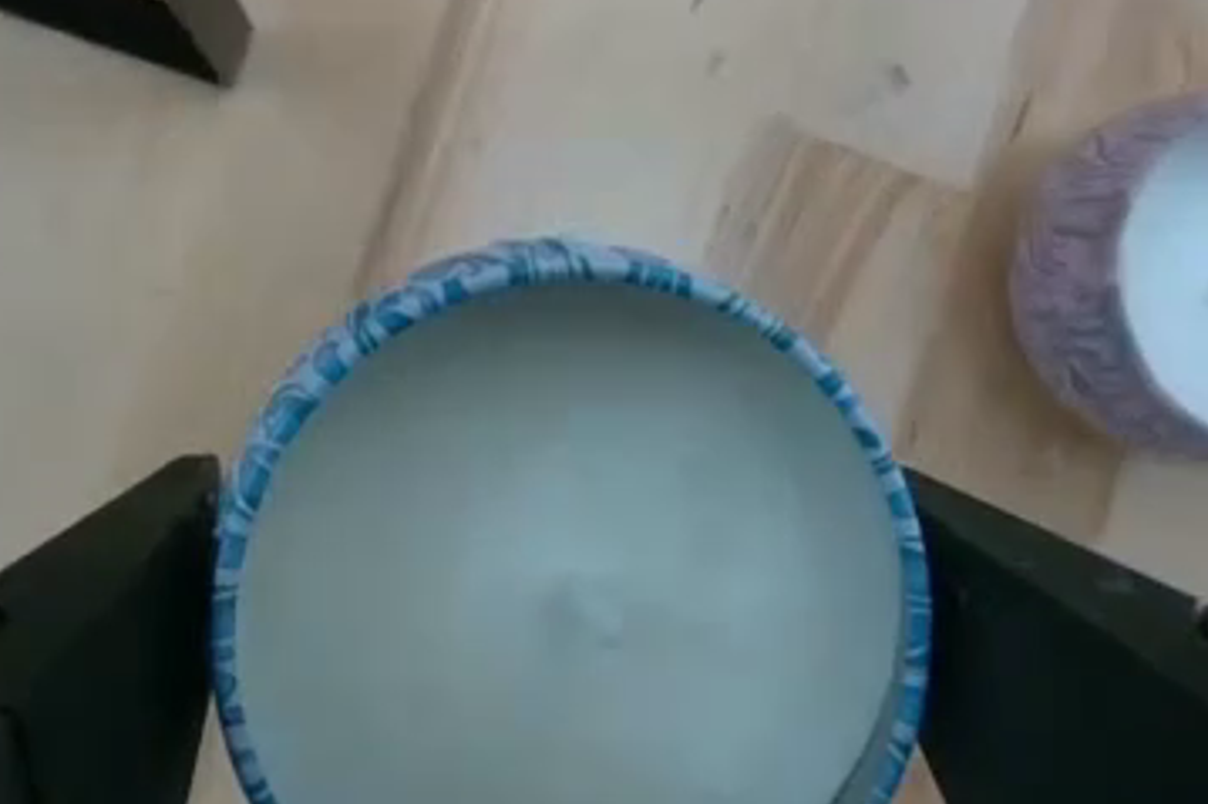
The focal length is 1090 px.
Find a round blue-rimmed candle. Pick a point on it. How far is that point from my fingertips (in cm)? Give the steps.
Where the fingertips would meet: at (571, 515), depth ≈ 11.0 cm
Round blue-rimmed candle: at (560, 590), depth ≈ 8.4 cm
Ahead = object depth - fingertip depth = 8.4 - 11.0 = -2.6 cm
Right of the fingertips ≈ -0.3 cm
Down from the fingertips ≈ 0.1 cm
Distance = √(ahead² + right² + down²) = √((-2.6)² + (-0.3)² + 0.1²) = 2.6 cm
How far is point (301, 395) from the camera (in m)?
0.083
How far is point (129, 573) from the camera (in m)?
0.079
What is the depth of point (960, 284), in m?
0.194
